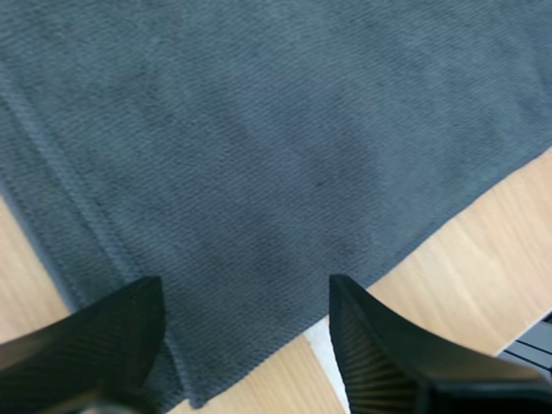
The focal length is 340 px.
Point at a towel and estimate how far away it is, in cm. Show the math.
Pixel: (276, 129)
Opposite edges: (11, 203), (468, 203)
Apparent size = 468 − 11 = 457 px
Physical size ≈ 19.6 cm
Distance = focal length × physical size ÷ apparent size = 340 × 19.6 ÷ 457 = 14.6 cm
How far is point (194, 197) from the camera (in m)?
0.132
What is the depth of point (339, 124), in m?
0.148
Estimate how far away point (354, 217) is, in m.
0.150
